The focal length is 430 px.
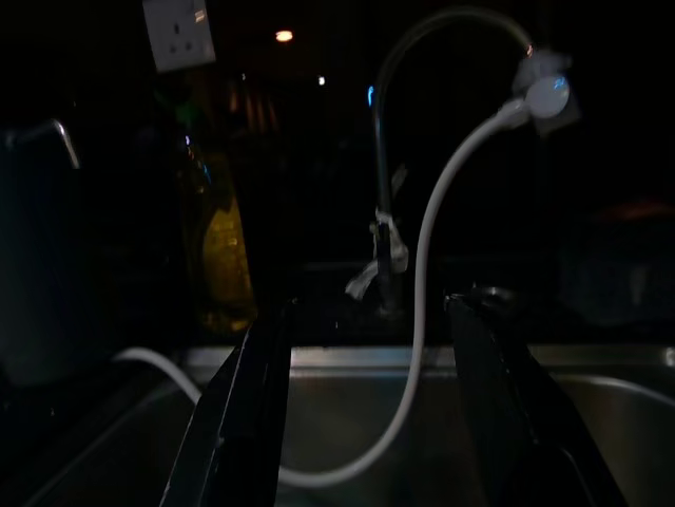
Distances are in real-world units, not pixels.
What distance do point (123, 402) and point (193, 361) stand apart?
0.080m

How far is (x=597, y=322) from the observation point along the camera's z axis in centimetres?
41.5

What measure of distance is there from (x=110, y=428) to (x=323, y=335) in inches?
8.78

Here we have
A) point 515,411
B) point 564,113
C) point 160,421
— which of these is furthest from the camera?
point 160,421

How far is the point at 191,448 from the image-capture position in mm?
64

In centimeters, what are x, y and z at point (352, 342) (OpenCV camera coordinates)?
(1.8, 10.6, 45.5)

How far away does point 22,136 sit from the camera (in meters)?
0.363

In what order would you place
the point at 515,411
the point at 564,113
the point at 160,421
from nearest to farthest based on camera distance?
the point at 515,411 < the point at 564,113 < the point at 160,421

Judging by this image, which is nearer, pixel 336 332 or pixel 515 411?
pixel 515 411

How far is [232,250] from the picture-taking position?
49.6cm

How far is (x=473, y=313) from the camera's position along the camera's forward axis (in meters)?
0.092

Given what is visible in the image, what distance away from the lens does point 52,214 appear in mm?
389

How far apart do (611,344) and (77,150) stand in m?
0.488

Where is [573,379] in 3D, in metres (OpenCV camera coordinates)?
(0.216, 0.124, 0.382)

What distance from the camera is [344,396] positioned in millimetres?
438

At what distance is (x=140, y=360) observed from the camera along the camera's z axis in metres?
0.447

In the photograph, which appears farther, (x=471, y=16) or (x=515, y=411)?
(x=471, y=16)

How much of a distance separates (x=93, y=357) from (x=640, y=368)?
0.522 meters

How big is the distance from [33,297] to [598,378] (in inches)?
20.48

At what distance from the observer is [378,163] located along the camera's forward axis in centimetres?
43.6

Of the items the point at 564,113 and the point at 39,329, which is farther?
the point at 39,329

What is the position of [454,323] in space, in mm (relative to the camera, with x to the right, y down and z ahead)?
(28, 19, 101)

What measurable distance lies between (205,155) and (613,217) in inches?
16.45
